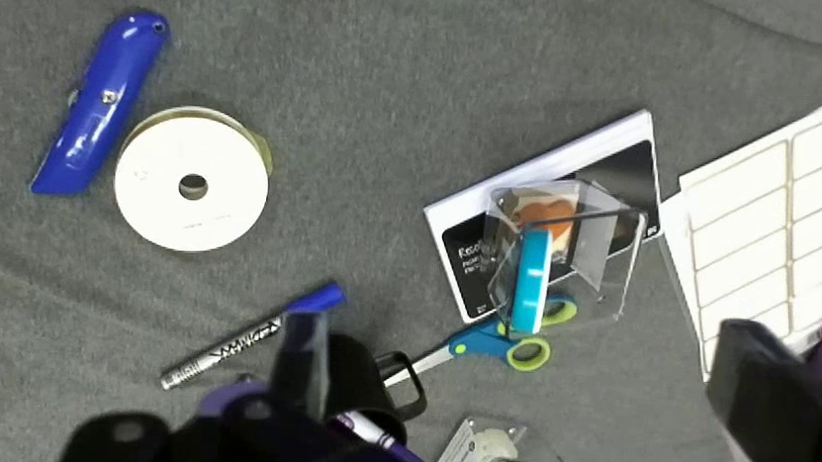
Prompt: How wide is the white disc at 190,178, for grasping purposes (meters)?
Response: 0.101m.

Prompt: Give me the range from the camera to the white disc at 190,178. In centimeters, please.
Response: 50.5cm.

